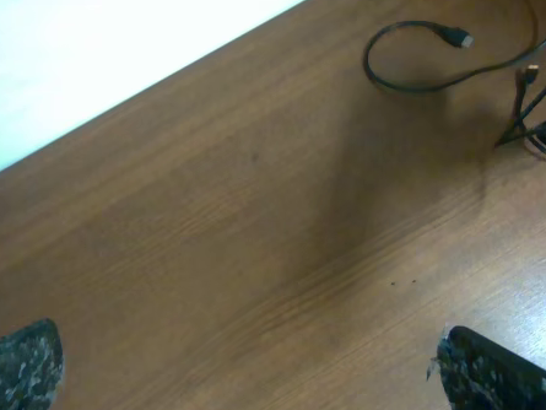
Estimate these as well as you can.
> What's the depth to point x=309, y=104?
0.60 m
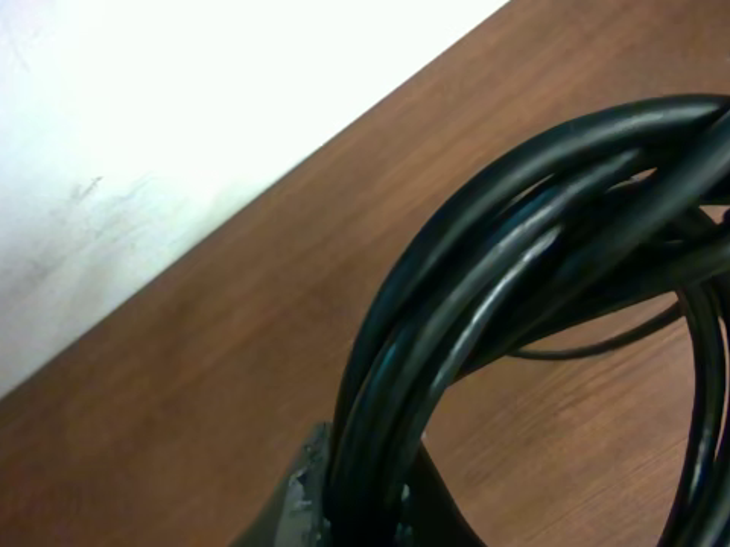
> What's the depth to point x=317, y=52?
0.52 m
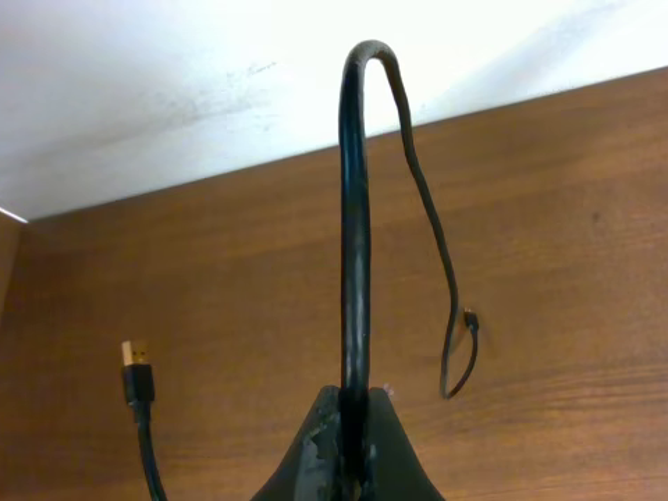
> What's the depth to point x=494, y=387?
0.50 m
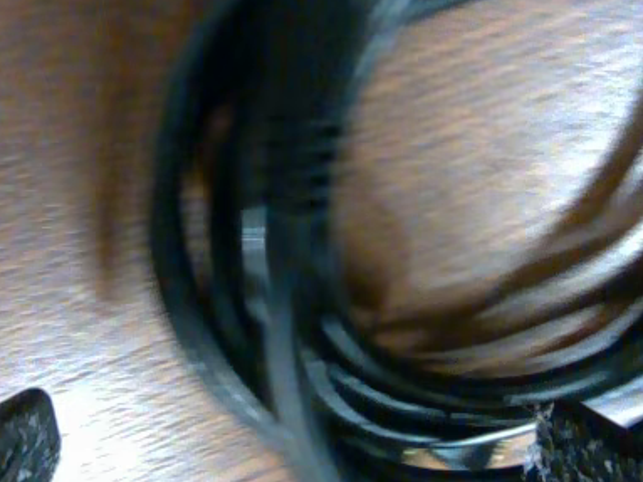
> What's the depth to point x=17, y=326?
0.11 m
